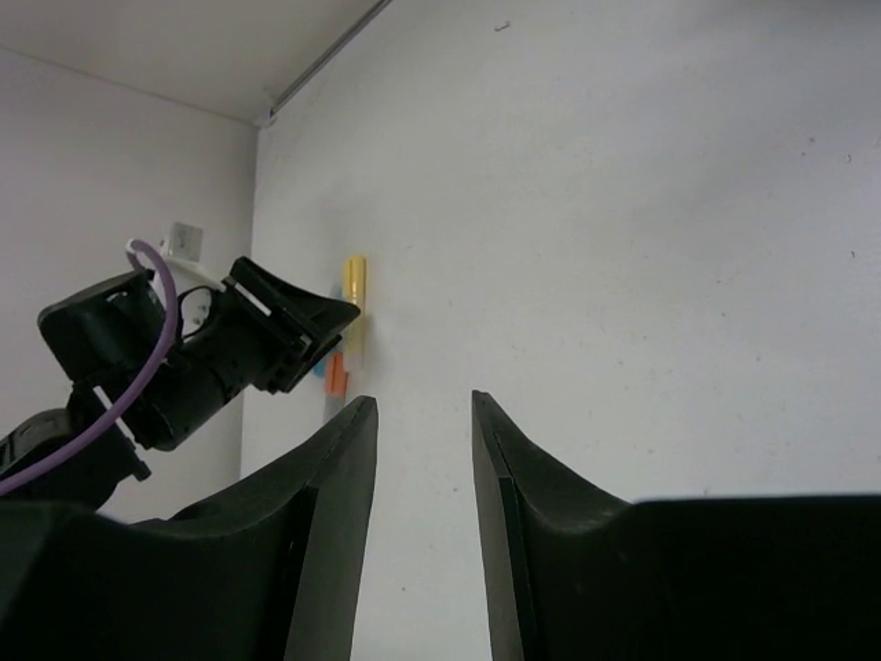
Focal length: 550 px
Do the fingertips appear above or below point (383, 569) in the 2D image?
above

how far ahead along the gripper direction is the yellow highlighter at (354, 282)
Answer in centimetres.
30.7 cm

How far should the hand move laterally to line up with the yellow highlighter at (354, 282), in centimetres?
left by 8.2 cm

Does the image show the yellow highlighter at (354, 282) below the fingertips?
no

